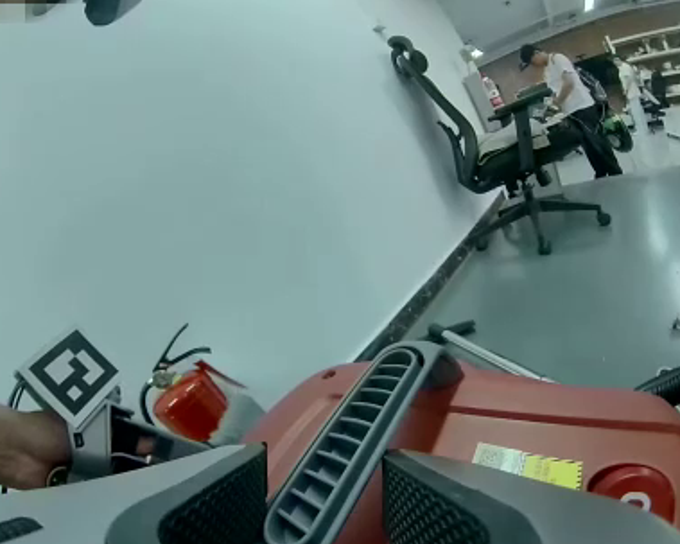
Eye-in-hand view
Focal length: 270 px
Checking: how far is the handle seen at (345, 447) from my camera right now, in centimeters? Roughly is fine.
9cm
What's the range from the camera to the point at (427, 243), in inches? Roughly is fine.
47in
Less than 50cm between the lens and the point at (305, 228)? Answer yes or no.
no
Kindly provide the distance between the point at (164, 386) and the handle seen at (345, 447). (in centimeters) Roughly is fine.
46cm
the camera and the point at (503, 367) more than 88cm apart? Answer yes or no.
no
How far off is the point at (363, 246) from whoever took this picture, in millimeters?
926mm
